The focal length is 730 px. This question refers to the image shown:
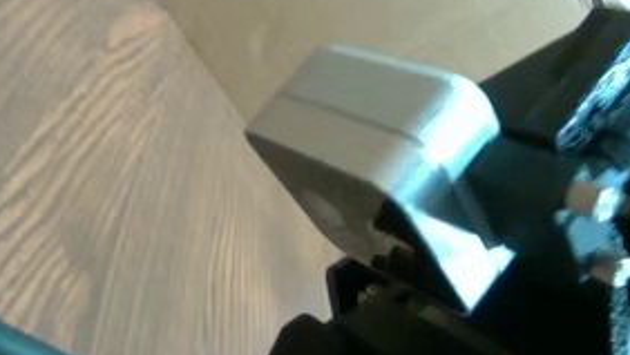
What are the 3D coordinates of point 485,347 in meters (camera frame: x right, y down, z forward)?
(0.037, 0.037, 0.155)

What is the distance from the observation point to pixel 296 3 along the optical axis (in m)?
0.859

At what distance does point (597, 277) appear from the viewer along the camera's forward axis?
0.121 meters

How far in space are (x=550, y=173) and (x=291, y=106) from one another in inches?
1.86

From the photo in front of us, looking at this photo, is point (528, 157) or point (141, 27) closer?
point (528, 157)

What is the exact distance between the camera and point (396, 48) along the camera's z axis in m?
0.884

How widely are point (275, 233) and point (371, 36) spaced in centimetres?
27.0

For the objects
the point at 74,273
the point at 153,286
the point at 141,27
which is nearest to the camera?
the point at 74,273

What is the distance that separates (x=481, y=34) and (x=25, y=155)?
2.029 ft

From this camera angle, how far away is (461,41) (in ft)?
2.910

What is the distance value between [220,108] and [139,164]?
30.1 centimetres

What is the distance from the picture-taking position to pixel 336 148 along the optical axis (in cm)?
12.0

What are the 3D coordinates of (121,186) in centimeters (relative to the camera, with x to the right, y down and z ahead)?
(-13.1, 0.7, 49.4)

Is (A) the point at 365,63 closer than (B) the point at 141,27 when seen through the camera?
Yes

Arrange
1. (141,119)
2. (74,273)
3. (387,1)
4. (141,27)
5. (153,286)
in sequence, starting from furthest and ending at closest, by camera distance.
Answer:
1. (387,1)
2. (141,27)
3. (141,119)
4. (153,286)
5. (74,273)

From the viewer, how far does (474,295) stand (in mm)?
128

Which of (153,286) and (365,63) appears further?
(153,286)

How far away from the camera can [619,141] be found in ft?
0.380

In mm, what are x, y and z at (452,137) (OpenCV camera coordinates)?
(21, -6, 113)

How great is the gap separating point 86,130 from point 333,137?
0.403 metres

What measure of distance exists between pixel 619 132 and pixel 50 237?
0.325 m

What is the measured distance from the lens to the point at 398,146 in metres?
0.113

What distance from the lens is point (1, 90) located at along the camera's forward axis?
420mm
